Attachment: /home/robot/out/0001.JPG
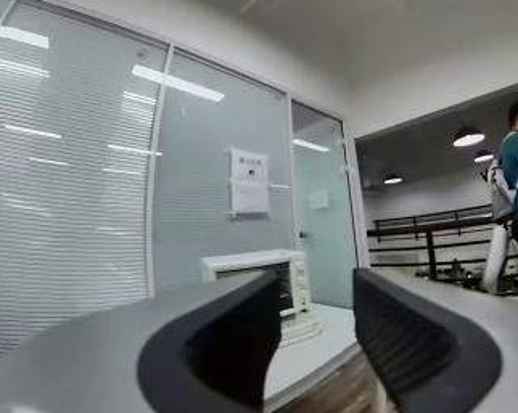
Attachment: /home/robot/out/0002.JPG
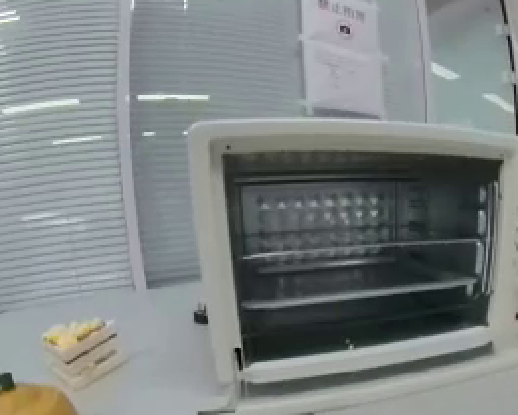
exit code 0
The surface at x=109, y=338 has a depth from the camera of 0.35 m.
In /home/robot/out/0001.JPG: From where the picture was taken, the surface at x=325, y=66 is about 2.46 m away.
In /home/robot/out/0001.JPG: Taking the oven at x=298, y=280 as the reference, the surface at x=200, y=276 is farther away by 0.46 m.
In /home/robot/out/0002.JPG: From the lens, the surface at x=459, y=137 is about 0.27 m away.
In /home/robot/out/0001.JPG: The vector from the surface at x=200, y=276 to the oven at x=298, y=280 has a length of 0.70 m.
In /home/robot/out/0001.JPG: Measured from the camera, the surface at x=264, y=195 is 1.81 m away.
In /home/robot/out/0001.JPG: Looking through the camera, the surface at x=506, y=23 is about 1.02 m away.
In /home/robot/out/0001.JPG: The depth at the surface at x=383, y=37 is 2.19 m.
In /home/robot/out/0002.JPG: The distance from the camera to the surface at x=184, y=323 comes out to 0.49 m.
